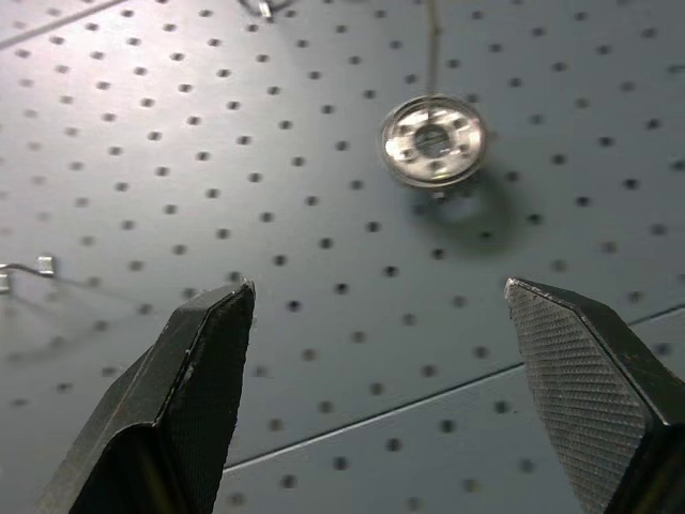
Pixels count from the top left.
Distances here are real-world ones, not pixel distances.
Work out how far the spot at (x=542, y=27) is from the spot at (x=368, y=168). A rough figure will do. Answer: 139 mm
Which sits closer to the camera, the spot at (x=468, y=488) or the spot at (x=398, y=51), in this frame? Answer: The spot at (x=468, y=488)
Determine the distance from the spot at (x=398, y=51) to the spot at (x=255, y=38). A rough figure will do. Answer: 96 mm
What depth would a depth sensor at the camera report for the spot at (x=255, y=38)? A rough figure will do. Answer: 277 mm
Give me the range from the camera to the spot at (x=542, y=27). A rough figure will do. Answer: 253 mm
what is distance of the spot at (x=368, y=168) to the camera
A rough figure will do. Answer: 239 mm
